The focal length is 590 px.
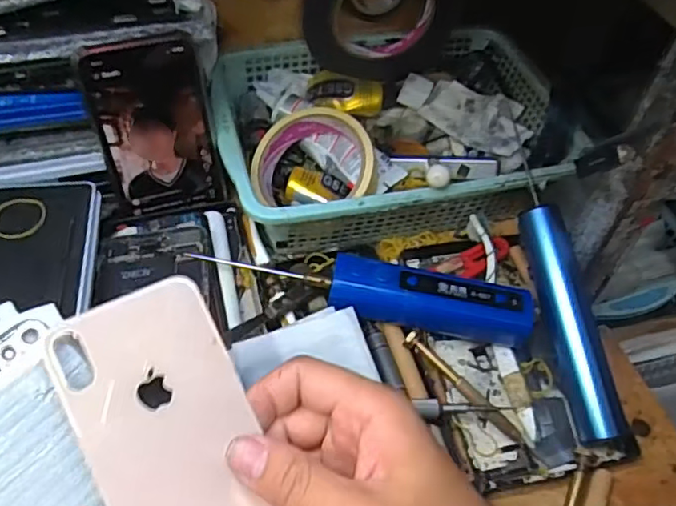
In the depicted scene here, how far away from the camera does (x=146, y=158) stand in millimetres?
409

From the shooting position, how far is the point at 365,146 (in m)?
0.42

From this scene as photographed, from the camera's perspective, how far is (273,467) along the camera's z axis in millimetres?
242

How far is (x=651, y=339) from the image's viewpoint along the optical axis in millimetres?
527

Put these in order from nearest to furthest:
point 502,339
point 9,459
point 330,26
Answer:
point 9,459 → point 502,339 → point 330,26

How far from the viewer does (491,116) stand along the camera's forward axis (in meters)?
0.49

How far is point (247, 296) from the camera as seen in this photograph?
407mm

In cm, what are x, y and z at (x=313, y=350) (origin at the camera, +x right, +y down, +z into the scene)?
(-1.5, 5.8, 35.4)

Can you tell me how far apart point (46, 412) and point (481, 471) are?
246 millimetres

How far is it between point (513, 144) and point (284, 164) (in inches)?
7.31

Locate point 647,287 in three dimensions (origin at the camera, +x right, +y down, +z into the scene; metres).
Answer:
(0.295, 0.033, 0.564)

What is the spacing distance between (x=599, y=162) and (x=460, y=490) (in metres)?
0.21

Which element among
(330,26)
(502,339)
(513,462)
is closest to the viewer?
(513,462)

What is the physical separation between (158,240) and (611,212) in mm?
292

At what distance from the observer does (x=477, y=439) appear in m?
0.37

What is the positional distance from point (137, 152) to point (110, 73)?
5.6 cm

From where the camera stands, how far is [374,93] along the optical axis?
0.49m

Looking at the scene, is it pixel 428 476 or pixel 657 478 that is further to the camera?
pixel 657 478

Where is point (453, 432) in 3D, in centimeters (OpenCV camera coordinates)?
(7.1, 11.1, 36.4)

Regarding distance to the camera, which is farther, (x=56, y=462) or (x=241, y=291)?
(x=241, y=291)

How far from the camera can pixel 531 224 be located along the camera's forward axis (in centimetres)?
40.0

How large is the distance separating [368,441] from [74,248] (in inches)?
9.37

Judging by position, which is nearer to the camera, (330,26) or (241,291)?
(241,291)
